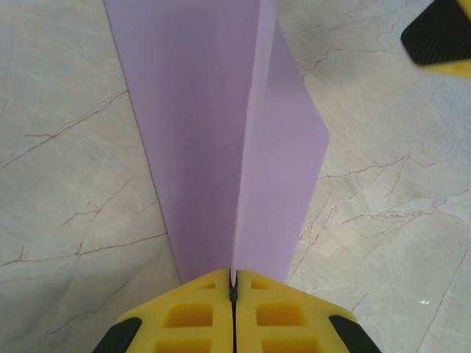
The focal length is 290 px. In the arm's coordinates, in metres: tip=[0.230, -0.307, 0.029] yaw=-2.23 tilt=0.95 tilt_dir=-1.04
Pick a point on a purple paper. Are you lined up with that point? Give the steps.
Purple paper: pixel (232, 129)
Where the gripper would land, going straight down: (216, 288)
Gap right in the picture ≈ 0.006 m
Gap up in the picture ≈ 0.068 m
Picture right, in the arm's axes = (cos(yaw), sin(yaw)) = (cos(-2.23), sin(-2.23)) = (-0.612, -0.790)
Picture up, in the arm's axes = (-sin(yaw), cos(yaw)) = (0.790, -0.612)
Move = gap right × picture right + gap up × picture up = 0.006 × (-0.612, -0.790) + 0.068 × (0.790, -0.612) = (0.050, -0.046) m
Target = tip + move = (0.230, -0.307) + (0.050, -0.046) = (0.280, -0.353) m
Distance to move = √(0.050² + (-0.046)²) = 0.068 m
Lined up (within 0.02 m)? 0.068 ≥ 0.02, so no
